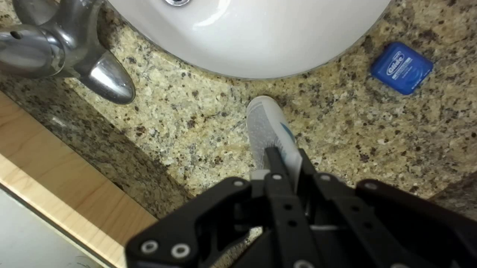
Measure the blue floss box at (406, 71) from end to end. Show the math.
Physical span ≈ 5.0 cm
Edge pixels: (381, 55), (421, 81)
Span in the image = √((421 - 381)² + (81 - 55)²) = 48 px
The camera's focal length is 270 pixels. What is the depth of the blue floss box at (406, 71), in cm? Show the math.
Distance = focal length × physical span / span in the image = 270 × 5.0 / 48 = 28.1 cm
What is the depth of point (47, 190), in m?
0.234
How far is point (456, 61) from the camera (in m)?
0.294
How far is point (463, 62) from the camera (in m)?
0.294
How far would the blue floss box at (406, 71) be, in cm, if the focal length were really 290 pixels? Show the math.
Distance = focal length × physical span / span in the image = 290 × 5.0 / 48 = 30.2 cm
